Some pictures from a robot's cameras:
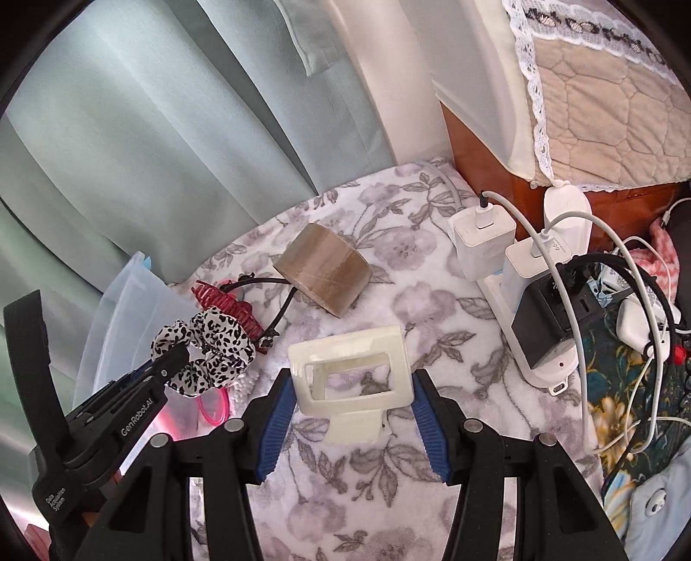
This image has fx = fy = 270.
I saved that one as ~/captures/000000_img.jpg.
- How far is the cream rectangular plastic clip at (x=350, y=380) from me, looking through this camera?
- Somewhere near 23.5 centimetres.
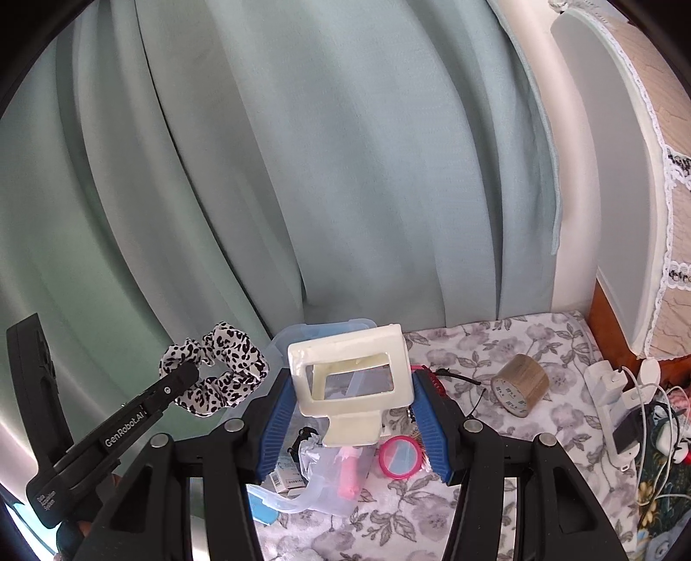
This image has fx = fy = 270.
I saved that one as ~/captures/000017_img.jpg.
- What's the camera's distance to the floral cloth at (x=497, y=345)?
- I'd estimate 44.7 centimetres.
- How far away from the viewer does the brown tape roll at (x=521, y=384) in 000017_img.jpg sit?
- Maybe 29.3 centimetres.
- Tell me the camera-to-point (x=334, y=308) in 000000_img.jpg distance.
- It's roughly 23.7 centimetres from the lens.
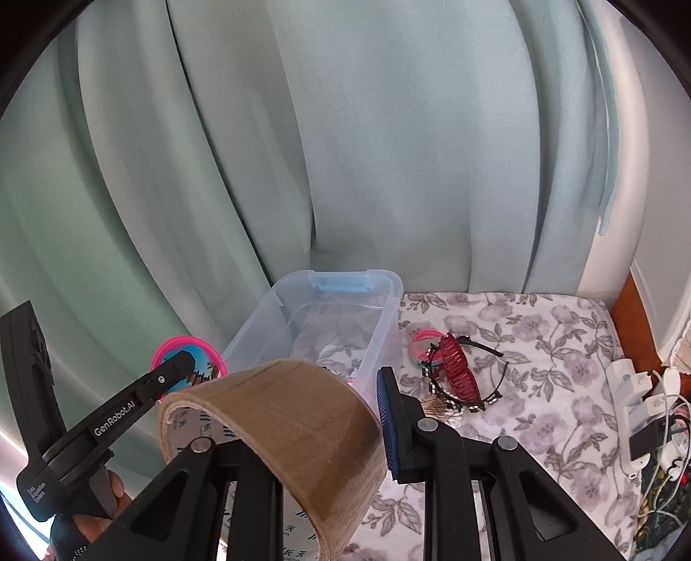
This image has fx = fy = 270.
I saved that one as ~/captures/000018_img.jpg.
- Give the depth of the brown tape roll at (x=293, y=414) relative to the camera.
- Close to 7.9 centimetres.
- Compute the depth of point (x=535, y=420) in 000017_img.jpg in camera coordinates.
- I'd say 30.1 centimetres.
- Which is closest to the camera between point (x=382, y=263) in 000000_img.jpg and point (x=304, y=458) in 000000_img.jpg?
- Point (x=304, y=458) in 000000_img.jpg is nearer.
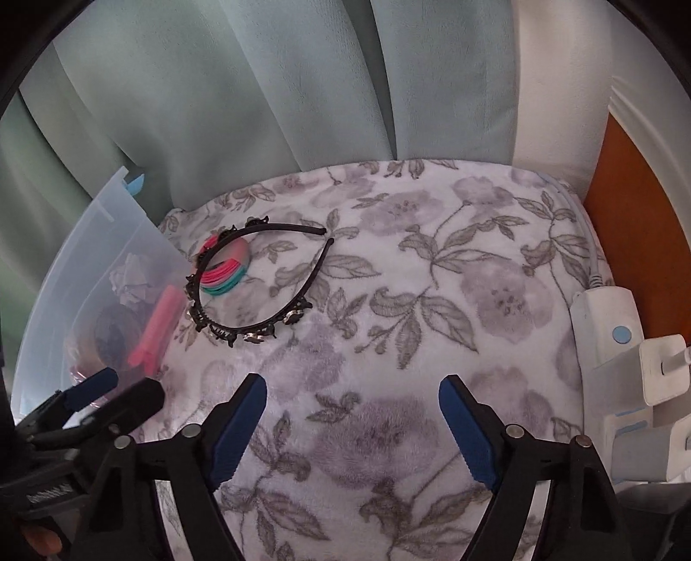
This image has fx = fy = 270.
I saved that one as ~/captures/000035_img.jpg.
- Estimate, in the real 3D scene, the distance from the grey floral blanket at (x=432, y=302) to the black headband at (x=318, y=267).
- Just about 9.6 centimetres.
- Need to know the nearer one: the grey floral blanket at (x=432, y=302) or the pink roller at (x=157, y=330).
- The grey floral blanket is nearer the lens.
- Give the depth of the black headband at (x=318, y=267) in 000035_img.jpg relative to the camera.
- Maybe 21.4 centimetres.
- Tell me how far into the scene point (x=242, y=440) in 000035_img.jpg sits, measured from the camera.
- Estimated at 7.8 centimetres.
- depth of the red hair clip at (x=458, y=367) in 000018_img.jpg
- 33.1 centimetres or so.
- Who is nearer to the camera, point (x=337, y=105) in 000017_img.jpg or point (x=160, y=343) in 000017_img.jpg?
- Point (x=337, y=105) in 000017_img.jpg, I think.
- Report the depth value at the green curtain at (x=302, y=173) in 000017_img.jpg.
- Maybe 35.3 centimetres.
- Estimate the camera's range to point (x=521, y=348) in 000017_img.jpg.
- Its depth is about 41.7 centimetres.
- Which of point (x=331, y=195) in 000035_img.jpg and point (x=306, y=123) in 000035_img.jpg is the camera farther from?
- Point (x=331, y=195) in 000035_img.jpg is further away.
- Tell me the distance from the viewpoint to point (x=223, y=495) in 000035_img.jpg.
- About 14.0 centimetres from the camera.
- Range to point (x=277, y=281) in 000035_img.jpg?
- It's about 22.5 centimetres away.
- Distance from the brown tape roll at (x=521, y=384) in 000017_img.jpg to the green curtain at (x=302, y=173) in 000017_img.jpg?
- Roughly 43.2 centimetres in a straight line.
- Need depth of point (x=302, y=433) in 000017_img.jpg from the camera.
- Looks like 41.7 centimetres.
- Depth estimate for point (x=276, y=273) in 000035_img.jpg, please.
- About 23.0 centimetres.
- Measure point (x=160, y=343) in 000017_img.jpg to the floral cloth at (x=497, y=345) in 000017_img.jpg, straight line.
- Around 60.8 centimetres, point to point.
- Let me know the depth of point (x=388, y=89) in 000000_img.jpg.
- It's about 26.3 centimetres away.
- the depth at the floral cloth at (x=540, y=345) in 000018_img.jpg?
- The floral cloth at (x=540, y=345) in 000018_img.jpg sits about 34.5 centimetres away.
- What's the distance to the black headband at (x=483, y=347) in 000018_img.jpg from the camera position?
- It's 37.5 centimetres away.
